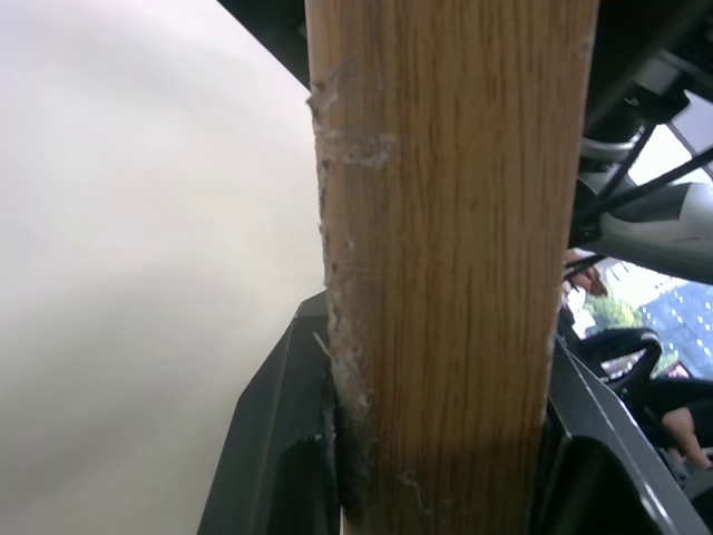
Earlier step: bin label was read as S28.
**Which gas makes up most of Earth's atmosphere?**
Nitrogen

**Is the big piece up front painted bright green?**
No, it's bare brown wood with visible grain.

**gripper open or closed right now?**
Partly open, jaws apart

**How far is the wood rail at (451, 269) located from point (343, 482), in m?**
0.035

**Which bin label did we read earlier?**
S28

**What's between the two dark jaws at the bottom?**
The wooden piece is between the two dark jaws.

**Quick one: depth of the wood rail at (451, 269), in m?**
0.059

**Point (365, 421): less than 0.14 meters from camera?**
Yes.

